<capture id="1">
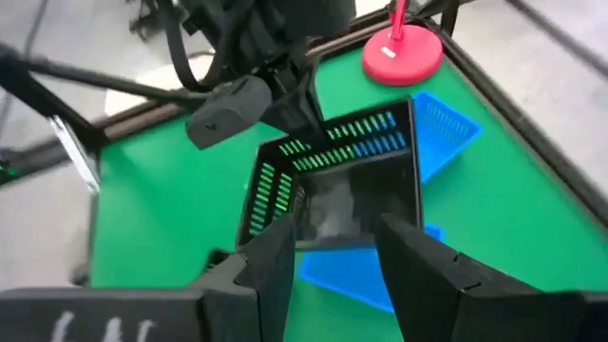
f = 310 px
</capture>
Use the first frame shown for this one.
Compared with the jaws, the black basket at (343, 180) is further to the right in the image.
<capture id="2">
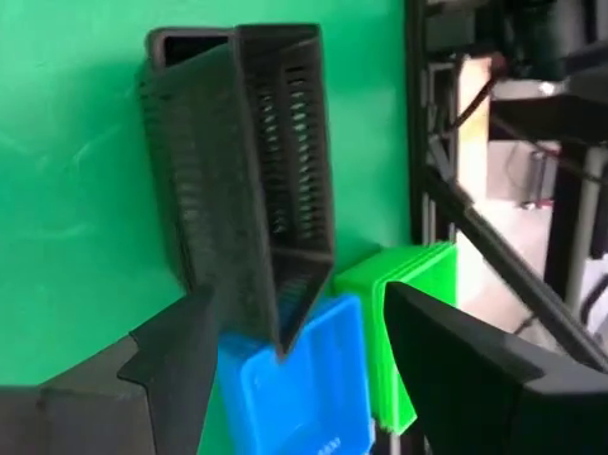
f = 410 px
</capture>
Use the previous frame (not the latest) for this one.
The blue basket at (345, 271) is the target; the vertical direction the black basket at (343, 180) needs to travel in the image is down.
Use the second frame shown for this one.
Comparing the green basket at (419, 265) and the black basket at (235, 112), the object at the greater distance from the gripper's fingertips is the green basket.
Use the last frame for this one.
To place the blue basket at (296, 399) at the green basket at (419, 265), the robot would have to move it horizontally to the right in the image.
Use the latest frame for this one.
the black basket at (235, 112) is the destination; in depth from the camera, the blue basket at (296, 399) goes closer
